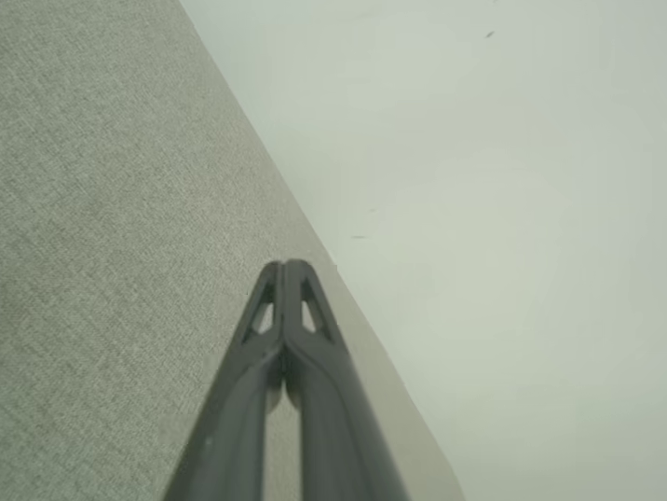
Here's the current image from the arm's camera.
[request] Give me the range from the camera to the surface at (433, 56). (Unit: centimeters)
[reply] 56cm.
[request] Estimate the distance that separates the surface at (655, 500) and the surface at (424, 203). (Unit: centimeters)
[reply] 79cm.
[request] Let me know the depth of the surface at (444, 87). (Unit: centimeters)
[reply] 57cm.
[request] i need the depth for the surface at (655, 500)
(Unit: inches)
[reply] 36in.
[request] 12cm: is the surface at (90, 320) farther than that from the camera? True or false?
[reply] True.
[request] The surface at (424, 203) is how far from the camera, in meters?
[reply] 0.65m.
